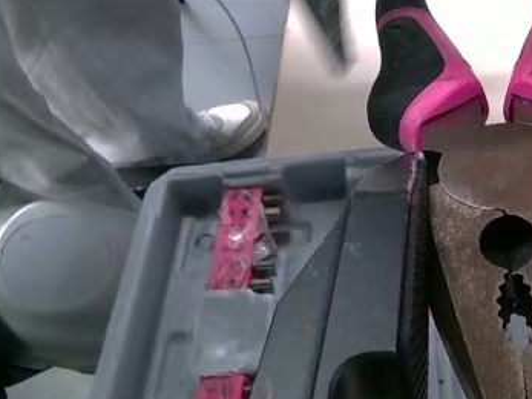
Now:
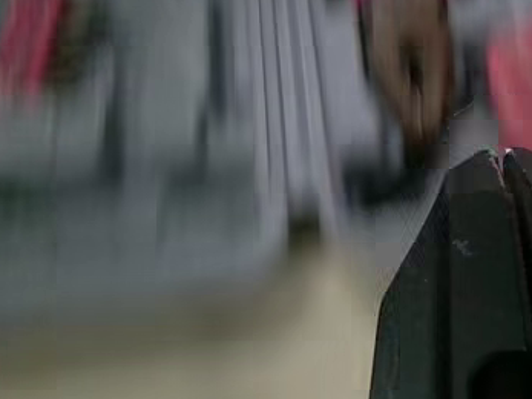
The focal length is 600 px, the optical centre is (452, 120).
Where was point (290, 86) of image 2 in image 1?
out of view
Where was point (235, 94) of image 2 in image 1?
out of view
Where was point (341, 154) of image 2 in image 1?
out of view
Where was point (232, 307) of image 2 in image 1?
out of view
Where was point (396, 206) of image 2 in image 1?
out of view
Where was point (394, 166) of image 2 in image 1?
out of view
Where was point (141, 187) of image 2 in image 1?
out of view
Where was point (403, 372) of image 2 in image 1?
on the gripper
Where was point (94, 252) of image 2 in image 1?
out of view
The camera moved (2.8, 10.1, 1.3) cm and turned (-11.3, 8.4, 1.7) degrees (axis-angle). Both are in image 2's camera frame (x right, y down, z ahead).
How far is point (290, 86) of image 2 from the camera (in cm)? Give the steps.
Same point in image 1: out of view, so can't triangulate
Estimated depth ≈ 17.5 cm
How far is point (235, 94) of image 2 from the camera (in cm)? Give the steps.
Same point in image 1: out of view, so can't triangulate
Estimated depth ≈ 17.5 cm
